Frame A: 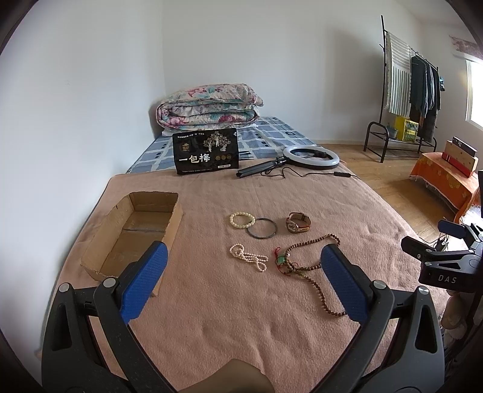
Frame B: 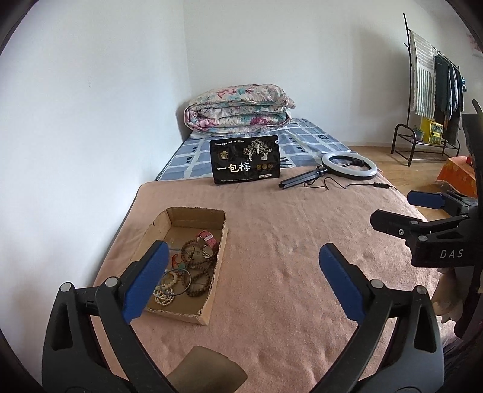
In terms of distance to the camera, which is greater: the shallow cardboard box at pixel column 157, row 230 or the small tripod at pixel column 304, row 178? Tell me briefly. Farther: the small tripod
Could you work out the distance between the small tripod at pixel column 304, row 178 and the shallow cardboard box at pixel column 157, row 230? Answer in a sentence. It's about 0.484 meters.
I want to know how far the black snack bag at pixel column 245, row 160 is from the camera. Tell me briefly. About 0.628 meters from the camera.
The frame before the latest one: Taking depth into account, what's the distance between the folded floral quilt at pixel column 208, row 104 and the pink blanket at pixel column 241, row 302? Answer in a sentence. My estimate is 1.196 meters.
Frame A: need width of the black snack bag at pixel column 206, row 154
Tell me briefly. Something like 0.153 meters.
